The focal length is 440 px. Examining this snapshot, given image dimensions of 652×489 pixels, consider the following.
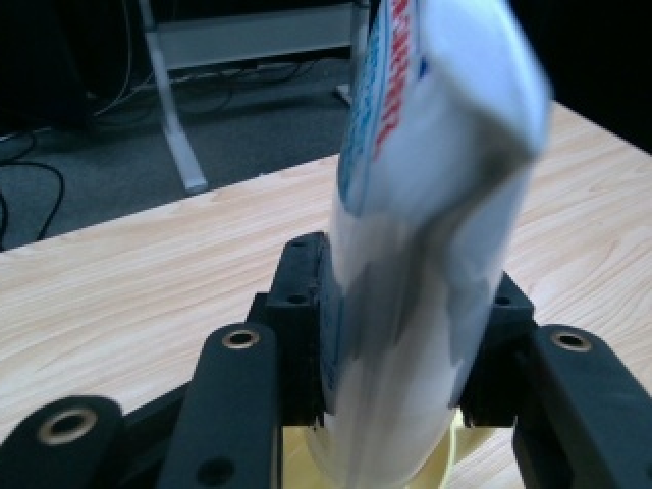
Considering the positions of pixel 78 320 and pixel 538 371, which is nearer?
pixel 538 371

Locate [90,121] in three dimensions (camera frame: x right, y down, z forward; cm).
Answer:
(-83.6, -43.9, 158.5)

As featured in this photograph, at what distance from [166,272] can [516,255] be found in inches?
11.80

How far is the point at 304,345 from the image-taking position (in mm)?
80

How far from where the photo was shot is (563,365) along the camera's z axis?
0.064 meters

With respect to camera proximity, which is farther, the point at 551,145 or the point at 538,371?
the point at 551,145

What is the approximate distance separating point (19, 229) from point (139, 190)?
1.144 feet

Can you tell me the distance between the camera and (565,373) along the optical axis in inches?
2.44

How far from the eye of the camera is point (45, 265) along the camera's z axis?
36.2 centimetres

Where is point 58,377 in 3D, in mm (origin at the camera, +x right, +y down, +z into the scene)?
(-177, 88, 295)

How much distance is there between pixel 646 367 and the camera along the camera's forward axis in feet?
1.023

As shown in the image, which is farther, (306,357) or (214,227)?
(214,227)

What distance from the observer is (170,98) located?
5.005ft

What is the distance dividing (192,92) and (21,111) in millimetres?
627

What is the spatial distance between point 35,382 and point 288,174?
277 millimetres

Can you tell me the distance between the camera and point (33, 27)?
1.342 metres

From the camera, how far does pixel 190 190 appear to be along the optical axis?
1421 mm

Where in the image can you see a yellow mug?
(459, 449)

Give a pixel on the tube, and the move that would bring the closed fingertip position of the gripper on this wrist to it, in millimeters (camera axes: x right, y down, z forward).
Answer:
(424, 235), offset (0, -9, -60)
